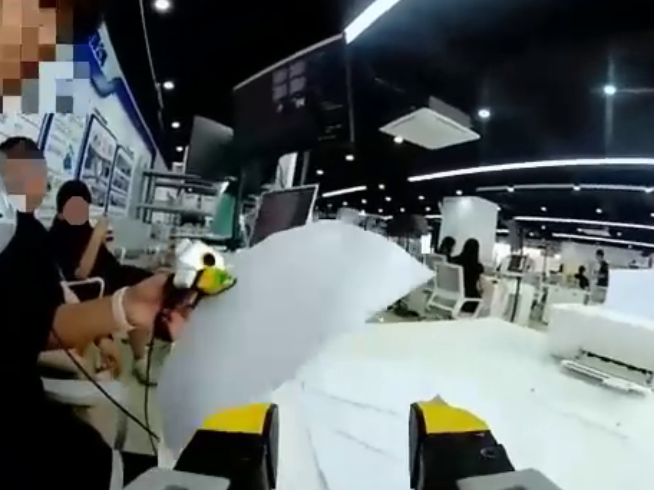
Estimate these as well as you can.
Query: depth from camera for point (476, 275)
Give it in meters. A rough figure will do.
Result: 2.9 meters
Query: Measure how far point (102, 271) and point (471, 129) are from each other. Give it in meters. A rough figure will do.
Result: 3.8 meters
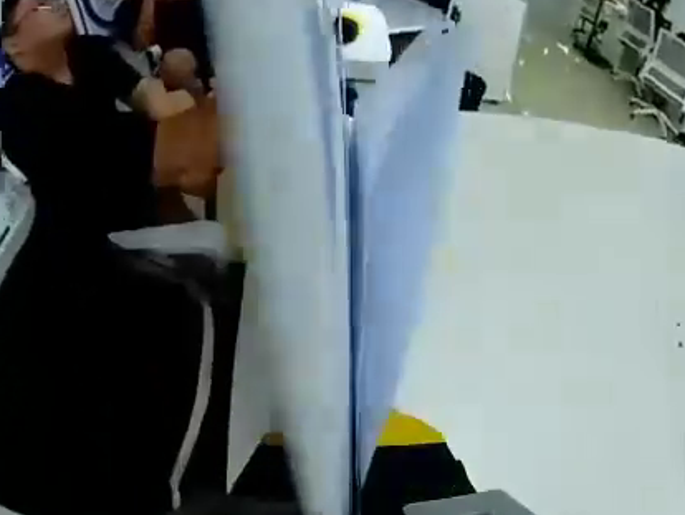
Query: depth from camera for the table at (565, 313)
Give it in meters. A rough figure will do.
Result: 0.4 meters
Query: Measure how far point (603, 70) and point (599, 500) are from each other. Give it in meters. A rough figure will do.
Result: 4.2 meters
